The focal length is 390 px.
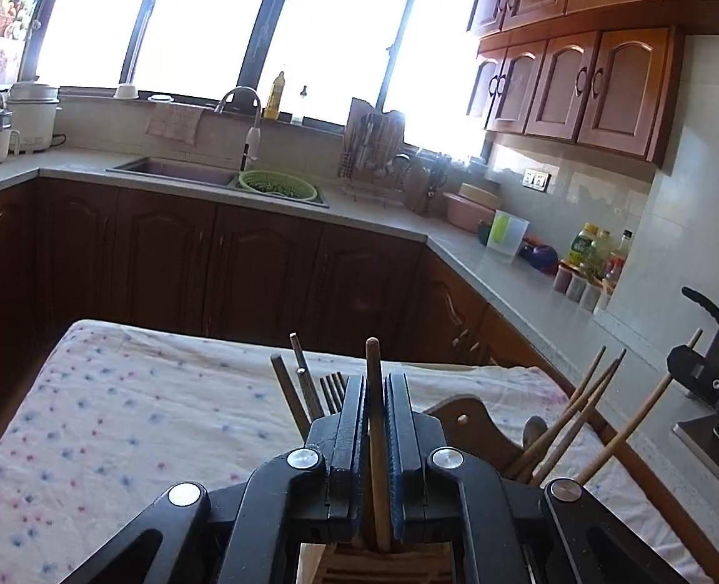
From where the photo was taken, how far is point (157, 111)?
4.604ft

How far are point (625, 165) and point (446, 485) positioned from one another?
1.24m

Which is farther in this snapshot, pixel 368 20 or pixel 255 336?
pixel 368 20

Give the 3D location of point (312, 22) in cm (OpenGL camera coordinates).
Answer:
(-24.0, 131.4, -154.6)

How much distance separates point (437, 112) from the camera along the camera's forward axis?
1833mm

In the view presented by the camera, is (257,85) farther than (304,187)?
Yes

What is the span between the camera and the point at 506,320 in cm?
82.8

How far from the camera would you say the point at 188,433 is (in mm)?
346

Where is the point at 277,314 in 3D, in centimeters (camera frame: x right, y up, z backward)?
(-28.8, -7.9, -132.9)

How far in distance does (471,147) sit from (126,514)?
2089mm

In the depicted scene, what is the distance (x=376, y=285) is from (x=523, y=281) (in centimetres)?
51.0

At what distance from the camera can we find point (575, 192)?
131.4 centimetres

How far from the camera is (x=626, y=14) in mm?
664

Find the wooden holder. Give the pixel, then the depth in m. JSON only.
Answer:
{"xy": [384, 580], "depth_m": 0.184}

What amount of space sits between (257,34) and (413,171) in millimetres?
1025

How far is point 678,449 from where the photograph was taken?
405mm

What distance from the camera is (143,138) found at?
144.0 centimetres

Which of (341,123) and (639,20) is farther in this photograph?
(341,123)
